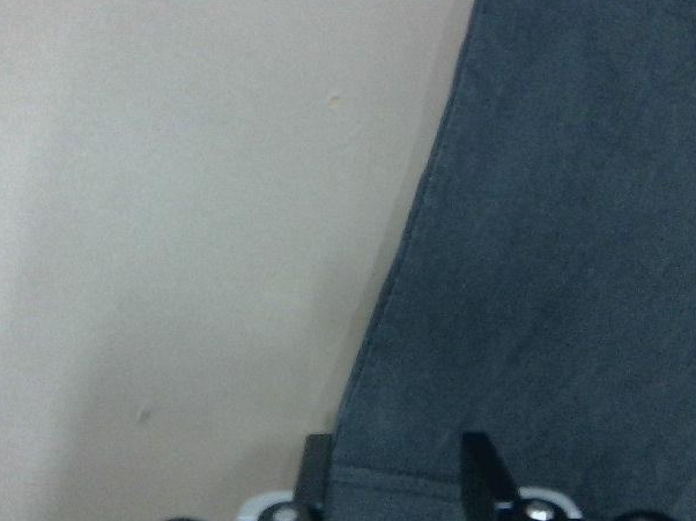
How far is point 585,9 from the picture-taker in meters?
0.18

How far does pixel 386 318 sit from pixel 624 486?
0.10 meters

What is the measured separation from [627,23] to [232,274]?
159 millimetres

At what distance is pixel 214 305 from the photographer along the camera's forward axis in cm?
17.5

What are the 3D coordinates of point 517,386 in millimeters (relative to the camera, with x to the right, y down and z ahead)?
(58, 43, 182)

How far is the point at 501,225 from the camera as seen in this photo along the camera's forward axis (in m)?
0.18

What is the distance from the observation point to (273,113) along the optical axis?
0.592 feet

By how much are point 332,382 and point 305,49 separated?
11.3 cm

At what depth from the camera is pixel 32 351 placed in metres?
0.17

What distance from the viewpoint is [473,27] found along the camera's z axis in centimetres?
18.1

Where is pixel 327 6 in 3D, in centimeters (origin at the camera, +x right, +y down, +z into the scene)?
(-0.7, -8.7, 18.6)

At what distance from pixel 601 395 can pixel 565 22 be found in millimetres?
128

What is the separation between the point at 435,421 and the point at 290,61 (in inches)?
5.14

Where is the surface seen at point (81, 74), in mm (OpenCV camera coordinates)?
(-83, -58, 169)

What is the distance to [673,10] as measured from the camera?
185 mm

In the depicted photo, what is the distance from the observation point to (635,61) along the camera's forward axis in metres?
0.18

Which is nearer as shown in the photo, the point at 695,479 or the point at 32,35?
the point at 32,35

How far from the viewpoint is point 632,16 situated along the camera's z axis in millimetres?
183
